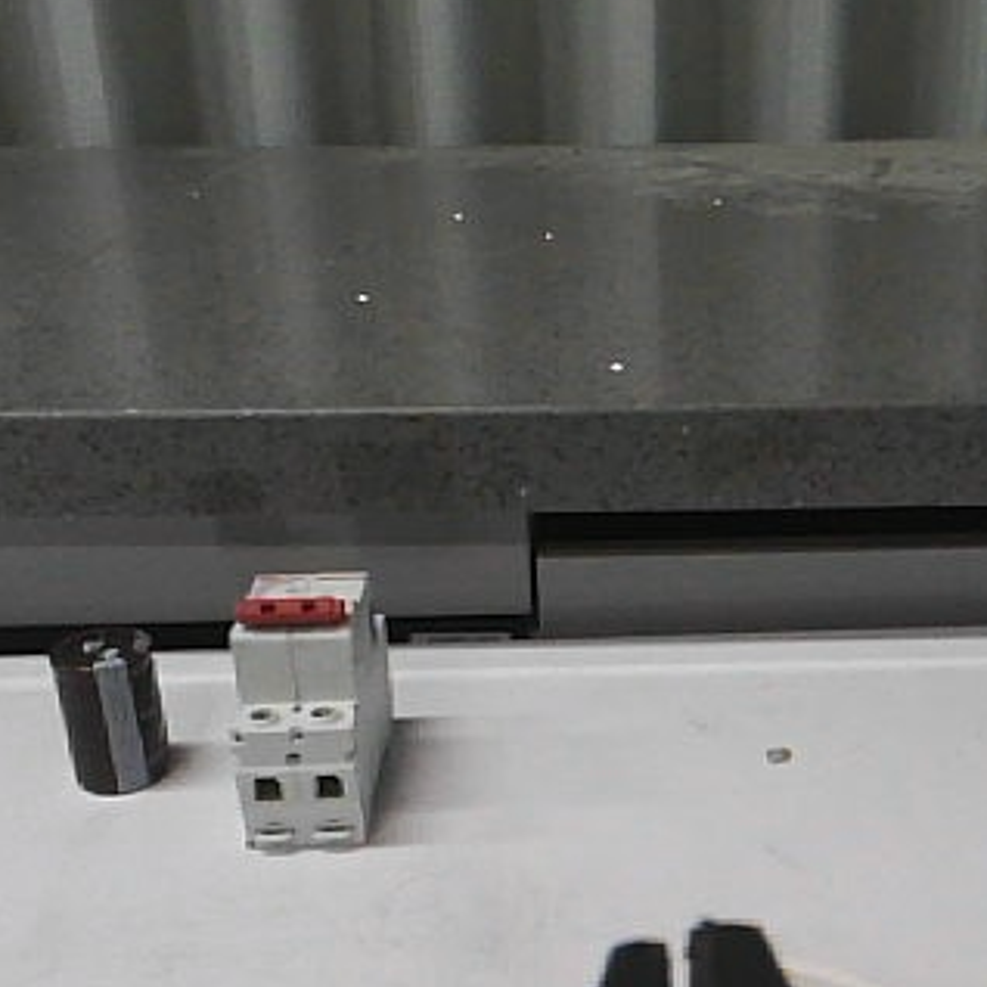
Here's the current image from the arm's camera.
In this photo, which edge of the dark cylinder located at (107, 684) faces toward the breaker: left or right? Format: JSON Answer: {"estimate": "right"}
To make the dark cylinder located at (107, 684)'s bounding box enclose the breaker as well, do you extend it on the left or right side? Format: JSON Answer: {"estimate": "right"}
